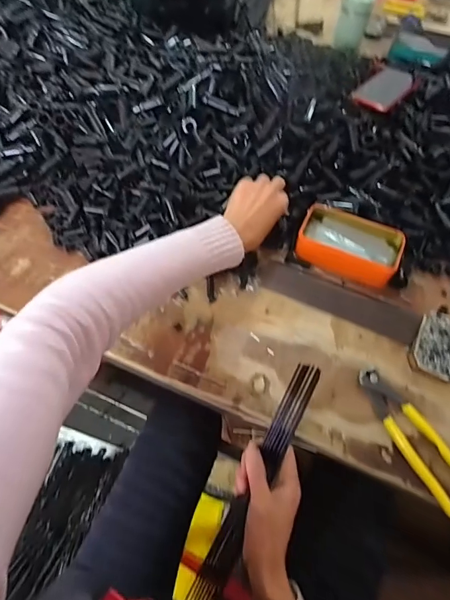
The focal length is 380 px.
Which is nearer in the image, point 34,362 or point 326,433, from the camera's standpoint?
point 34,362

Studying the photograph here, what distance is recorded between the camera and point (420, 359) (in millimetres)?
481

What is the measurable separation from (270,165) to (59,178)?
0.351 m

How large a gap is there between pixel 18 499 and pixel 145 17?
0.969 meters

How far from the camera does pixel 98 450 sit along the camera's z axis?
111.7cm

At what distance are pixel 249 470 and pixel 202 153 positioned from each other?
445 mm

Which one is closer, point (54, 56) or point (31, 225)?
point (31, 225)

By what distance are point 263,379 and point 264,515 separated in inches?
5.79

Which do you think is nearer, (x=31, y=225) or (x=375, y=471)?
(x=375, y=471)

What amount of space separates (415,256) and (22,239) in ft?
1.980

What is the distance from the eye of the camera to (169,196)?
0.557 meters

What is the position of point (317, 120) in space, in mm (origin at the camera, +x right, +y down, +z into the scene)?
(156, -303, 618)

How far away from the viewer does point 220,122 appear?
0.614m

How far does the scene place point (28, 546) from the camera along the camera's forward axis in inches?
38.91

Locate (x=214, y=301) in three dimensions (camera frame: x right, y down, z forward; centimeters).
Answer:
(-1.4, 0.2, 54.2)

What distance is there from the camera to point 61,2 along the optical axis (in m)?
0.784

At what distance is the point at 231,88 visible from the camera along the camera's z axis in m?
0.623

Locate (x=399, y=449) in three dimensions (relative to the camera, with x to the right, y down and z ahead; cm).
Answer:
(20.2, 17.1, 44.8)

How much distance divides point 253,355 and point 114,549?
28.2 cm

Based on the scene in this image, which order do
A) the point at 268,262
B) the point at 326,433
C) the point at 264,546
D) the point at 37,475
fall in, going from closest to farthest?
the point at 37,475
the point at 264,546
the point at 326,433
the point at 268,262

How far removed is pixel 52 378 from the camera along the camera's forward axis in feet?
0.995

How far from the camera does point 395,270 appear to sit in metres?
0.528

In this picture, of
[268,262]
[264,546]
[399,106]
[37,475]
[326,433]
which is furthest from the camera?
[399,106]
